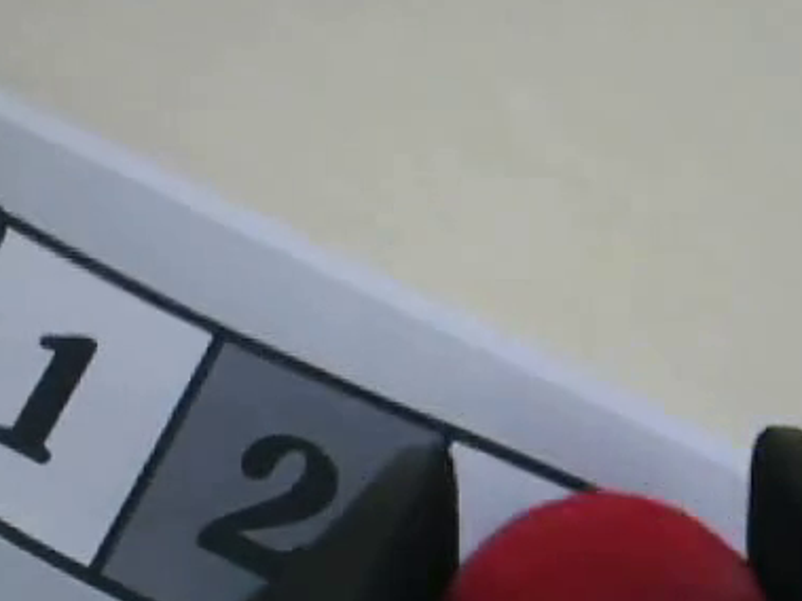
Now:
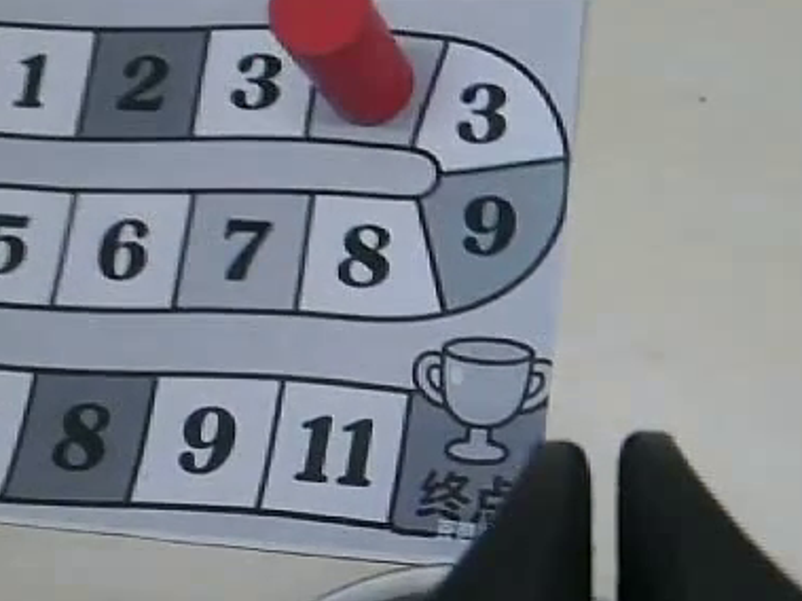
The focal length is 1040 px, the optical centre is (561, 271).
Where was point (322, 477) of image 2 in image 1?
out of view
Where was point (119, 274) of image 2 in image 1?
out of view
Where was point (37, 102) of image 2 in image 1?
[34, 445]
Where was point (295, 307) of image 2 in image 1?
out of view
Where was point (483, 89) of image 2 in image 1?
out of view
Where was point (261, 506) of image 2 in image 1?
out of view
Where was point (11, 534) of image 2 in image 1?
out of view
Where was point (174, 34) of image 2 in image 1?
[374, 408]
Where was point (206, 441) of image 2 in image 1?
out of view
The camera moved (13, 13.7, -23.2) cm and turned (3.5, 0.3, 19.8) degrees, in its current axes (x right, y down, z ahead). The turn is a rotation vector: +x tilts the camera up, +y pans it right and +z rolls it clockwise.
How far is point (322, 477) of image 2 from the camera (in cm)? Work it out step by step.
Match in image 1: out of view, so can't triangulate
Depth by eye ≈ 35.6 cm
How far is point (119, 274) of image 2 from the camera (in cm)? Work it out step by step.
Match in image 1: out of view, so can't triangulate
Depth by eye ≈ 38.8 cm
